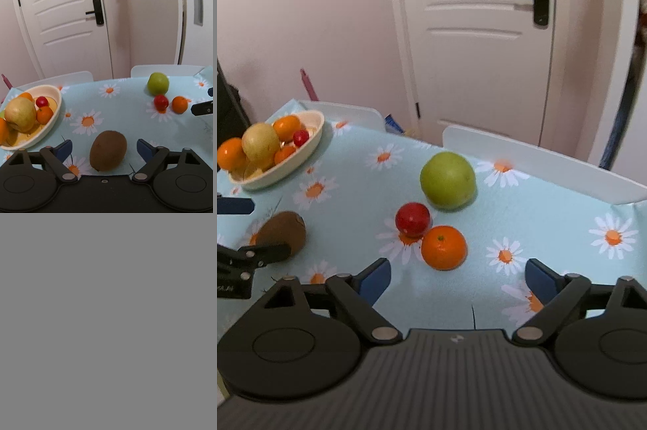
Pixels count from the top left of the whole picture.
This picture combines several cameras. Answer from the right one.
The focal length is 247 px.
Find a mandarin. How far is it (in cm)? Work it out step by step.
Location: (443, 247)
Edge pixels: (420, 248), (467, 248)
Size in the image = 467 - 420 = 47 px
Actual size ≈ 3.7 cm
Depth = focal length · actual size / size in the image = 247 · 3.7 / 47 = 19.4 cm
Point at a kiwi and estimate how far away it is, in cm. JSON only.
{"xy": [282, 233], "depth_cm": 19.8}
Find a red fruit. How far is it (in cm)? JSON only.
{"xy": [412, 219], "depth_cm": 21.2}
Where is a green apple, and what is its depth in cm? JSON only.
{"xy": [448, 180], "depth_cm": 21.6}
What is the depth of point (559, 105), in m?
0.993
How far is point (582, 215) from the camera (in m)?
0.229
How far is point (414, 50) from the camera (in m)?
1.150
